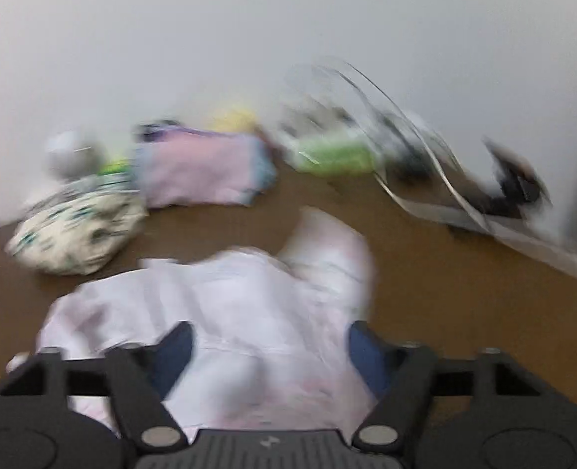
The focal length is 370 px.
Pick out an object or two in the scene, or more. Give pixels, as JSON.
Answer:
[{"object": "pale cloth", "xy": [232, 300]}]

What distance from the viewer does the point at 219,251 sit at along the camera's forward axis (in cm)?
37.1

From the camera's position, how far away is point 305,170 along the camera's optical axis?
1.656 feet

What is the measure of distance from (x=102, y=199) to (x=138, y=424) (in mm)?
393

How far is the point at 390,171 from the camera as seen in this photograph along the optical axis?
1.478 ft

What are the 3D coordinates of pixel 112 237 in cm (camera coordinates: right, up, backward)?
(-20.4, -0.3, -39.8)

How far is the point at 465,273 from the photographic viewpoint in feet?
0.949

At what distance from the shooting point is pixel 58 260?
1.172 feet

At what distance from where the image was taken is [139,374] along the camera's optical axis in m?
0.076

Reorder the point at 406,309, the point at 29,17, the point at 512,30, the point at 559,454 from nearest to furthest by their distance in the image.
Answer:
the point at 559,454
the point at 406,309
the point at 29,17
the point at 512,30

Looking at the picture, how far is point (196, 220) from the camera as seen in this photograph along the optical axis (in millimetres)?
433

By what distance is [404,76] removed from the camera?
579mm

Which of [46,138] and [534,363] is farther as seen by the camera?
[46,138]

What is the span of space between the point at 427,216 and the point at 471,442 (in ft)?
1.125

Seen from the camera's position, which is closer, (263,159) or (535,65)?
(263,159)

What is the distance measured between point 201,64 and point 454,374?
1.881 ft

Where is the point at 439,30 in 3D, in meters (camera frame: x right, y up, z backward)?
(0.266, 0.356, -0.542)

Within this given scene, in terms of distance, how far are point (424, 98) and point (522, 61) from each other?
24.9 cm
